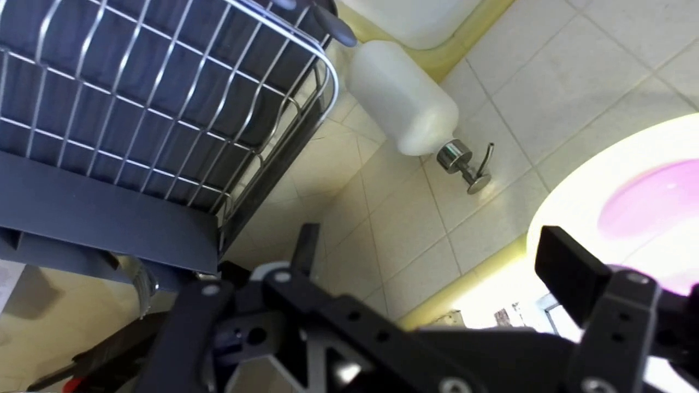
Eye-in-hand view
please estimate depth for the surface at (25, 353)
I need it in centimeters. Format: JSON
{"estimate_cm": 86.3}
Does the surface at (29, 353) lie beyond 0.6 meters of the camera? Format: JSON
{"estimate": true}
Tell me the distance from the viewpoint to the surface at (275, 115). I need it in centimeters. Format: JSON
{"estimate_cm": 46.1}
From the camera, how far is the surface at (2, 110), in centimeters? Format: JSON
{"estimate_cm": 41.3}
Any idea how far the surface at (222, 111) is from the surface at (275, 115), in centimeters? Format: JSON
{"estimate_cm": 5.8}
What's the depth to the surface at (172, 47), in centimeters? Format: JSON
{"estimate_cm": 38.7}
